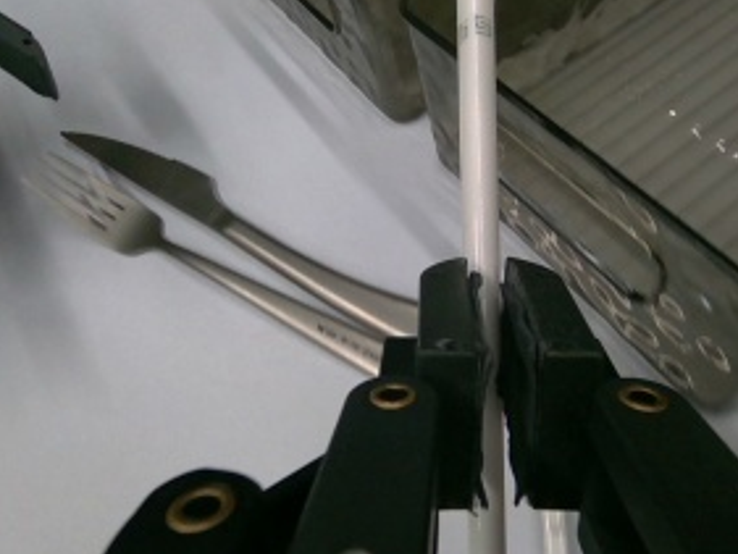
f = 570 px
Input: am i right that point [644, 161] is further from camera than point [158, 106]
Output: no
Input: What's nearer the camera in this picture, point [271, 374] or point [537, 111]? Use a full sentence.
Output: Between point [271, 374] and point [537, 111], the one more in the foreground is point [537, 111].
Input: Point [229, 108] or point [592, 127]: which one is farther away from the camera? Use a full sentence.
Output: Given point [229, 108] and point [592, 127], the farther one from the lens is point [229, 108].
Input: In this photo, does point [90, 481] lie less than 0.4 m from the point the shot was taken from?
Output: yes
